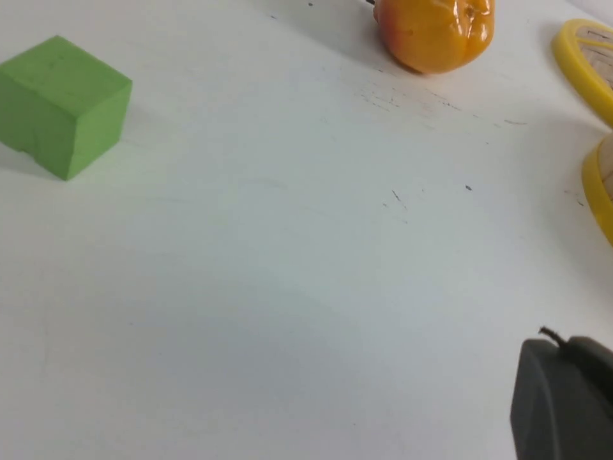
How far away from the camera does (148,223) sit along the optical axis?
236mm

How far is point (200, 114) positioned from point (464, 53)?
199 millimetres

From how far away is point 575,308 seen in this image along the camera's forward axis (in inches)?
12.49

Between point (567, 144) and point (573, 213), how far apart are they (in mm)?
91

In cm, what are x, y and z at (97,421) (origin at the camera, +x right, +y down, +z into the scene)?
(-6.4, 5.9, 18.0)

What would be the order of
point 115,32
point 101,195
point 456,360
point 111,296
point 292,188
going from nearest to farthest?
point 111,296
point 101,195
point 456,360
point 292,188
point 115,32

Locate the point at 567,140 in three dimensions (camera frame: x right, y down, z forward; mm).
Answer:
(210, -72, 456)

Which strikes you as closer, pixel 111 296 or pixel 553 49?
pixel 111 296

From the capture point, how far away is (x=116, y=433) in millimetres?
180

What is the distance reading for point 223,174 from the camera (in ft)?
0.892

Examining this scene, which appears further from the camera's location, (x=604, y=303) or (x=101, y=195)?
(x=604, y=303)

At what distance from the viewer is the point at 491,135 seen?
1.335 feet

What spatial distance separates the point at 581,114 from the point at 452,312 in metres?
0.320

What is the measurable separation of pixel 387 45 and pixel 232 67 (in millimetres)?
130

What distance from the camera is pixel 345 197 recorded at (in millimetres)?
297

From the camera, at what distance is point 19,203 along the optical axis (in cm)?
21.9

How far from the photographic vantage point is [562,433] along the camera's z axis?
0.275 ft

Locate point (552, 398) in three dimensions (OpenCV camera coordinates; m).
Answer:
(0.040, 0.027, 0.091)

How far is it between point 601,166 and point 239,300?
307mm

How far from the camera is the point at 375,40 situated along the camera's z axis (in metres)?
0.425

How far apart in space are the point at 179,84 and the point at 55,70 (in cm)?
8.8

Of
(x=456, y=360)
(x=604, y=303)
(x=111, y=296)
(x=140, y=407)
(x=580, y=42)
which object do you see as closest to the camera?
(x=140, y=407)

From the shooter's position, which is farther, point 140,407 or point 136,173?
point 136,173
